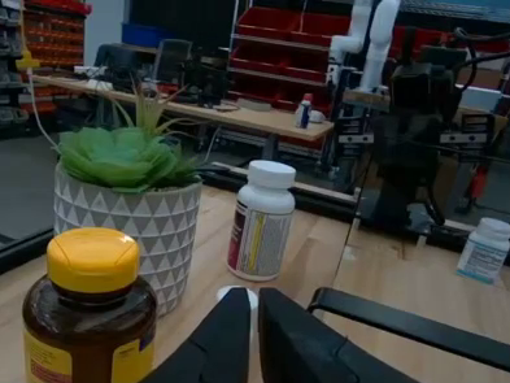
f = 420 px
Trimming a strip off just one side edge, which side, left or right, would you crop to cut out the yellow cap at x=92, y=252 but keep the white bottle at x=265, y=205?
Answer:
left
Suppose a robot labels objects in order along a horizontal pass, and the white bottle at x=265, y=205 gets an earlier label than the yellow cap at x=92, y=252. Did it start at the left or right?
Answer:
right
